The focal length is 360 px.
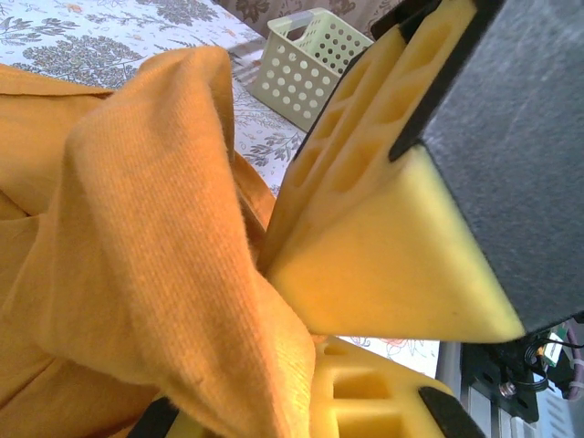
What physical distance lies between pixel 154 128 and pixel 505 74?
0.162 ft

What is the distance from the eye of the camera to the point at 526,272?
51 millimetres

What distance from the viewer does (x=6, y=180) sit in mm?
202

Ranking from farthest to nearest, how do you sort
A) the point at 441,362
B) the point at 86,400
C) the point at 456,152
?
the point at 441,362, the point at 86,400, the point at 456,152

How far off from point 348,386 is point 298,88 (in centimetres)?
37.5

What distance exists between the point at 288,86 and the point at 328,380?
381mm

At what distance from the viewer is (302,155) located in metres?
0.090

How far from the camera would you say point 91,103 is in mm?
273

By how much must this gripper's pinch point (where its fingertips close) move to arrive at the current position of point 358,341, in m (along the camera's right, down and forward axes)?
(0.046, 0.058, 0.175)

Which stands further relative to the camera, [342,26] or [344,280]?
[342,26]

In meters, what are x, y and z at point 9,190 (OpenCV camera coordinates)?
(-0.163, -0.017, 0.200)

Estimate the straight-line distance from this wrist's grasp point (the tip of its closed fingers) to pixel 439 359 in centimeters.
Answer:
24.8

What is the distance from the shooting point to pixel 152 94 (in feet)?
0.198

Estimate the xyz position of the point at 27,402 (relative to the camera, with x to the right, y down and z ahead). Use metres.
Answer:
(-0.097, 0.066, 0.128)

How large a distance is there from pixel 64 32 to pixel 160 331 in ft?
1.368

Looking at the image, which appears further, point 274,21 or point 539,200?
point 274,21

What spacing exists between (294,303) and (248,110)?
0.374 metres

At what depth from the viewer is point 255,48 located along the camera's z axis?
52.6 cm

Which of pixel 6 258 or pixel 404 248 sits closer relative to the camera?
pixel 404 248

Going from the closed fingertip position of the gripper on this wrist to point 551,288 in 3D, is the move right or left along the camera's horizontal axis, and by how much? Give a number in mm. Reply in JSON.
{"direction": "right", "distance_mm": 37}

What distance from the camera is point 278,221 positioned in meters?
0.079

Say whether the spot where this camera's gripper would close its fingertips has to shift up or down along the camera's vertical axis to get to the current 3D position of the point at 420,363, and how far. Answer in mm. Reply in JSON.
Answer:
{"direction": "down", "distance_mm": 81}

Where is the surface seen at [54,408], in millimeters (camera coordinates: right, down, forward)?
(-87, 68, 128)

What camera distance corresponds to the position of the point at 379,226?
0.049 m

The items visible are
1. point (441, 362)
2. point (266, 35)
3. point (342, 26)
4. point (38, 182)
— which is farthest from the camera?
point (266, 35)

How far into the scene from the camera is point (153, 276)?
0.151ft

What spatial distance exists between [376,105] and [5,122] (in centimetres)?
28.4
